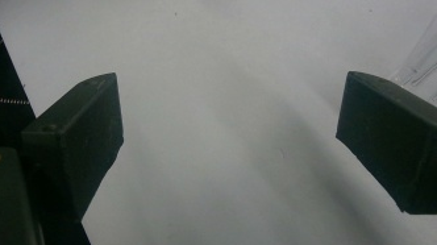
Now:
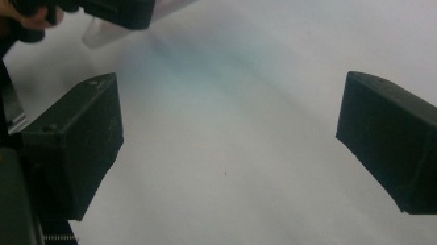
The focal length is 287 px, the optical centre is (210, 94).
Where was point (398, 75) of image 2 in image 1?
out of view
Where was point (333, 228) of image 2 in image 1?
[281, 53]
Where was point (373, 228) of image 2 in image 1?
[323, 49]
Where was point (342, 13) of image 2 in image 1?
out of view
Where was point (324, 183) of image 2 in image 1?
[278, 13]
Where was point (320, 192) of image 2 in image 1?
[272, 22]
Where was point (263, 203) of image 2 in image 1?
[211, 37]
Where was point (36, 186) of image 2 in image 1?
on the gripper
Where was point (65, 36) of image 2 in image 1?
out of view
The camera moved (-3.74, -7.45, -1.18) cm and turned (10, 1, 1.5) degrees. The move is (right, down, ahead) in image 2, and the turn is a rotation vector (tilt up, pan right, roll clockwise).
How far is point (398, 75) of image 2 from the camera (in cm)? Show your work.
Match in image 1: out of view, so can't triangulate
Depth ~ 20.3 cm
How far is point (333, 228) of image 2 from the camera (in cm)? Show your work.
Match in image 1: (281, 53)
Lens distortion: small
Corrected for the turn = (281, 53) rotated by (-10, -1, -1.5) degrees = (275, 102)
Parallax in y = 102 - 228 = -126 px
Pixels from centre = 102 - 94 = 8 px
Depth = (focal length * move down - pixels from centre * move ahead) / parallax = (287 * (-7.45) - 8 * (-1.18)) / (-126) = (-2138.15 - (-9.44)) / (-126) = -2128.71 / (-126) = 16.9 cm
